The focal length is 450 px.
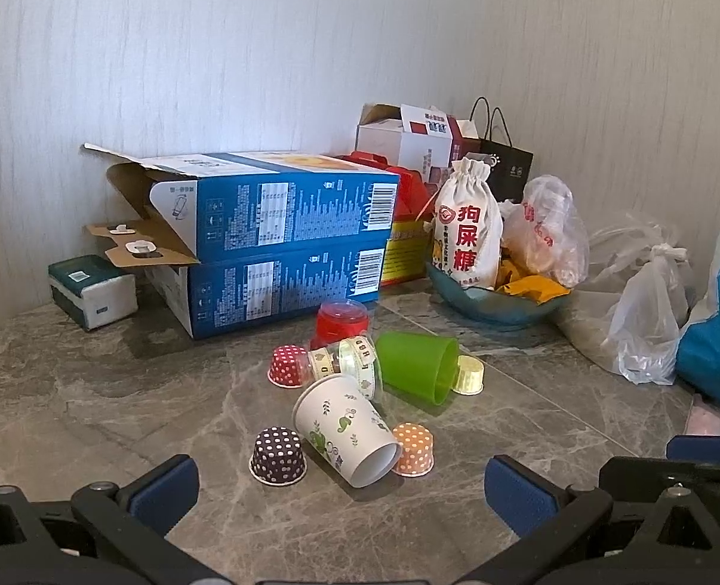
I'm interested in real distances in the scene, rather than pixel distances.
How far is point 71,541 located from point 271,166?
55.8 cm

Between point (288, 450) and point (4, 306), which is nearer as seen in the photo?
point (288, 450)

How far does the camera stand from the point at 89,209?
23.70 inches

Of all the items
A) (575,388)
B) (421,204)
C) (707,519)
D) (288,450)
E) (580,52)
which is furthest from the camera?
(580,52)

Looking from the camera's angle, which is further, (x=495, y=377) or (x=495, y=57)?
(x=495, y=57)

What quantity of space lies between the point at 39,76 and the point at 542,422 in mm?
820

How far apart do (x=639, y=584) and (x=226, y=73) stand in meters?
0.806

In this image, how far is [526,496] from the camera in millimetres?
108

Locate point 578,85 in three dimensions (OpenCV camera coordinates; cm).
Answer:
(51.9, -51.2, 89.5)

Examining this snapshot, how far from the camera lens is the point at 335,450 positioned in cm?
33.6

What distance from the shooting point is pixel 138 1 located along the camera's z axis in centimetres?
52.4

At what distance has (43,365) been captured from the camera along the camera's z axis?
436 millimetres

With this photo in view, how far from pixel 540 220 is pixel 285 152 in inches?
18.07

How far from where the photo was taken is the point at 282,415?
424 mm

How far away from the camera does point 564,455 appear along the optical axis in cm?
41.4

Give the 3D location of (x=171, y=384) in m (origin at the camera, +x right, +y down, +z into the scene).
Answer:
(-0.204, 0.095, 0.447)

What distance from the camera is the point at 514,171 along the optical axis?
1.033 meters

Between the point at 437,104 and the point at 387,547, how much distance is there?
1.010 m

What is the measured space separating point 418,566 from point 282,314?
397mm

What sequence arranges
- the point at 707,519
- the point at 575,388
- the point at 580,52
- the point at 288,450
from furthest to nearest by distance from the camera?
1. the point at 580,52
2. the point at 575,388
3. the point at 288,450
4. the point at 707,519

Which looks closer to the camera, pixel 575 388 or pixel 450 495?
pixel 450 495

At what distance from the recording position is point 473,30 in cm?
101.7

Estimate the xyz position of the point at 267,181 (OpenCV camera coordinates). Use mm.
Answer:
(-107, -133, 509)
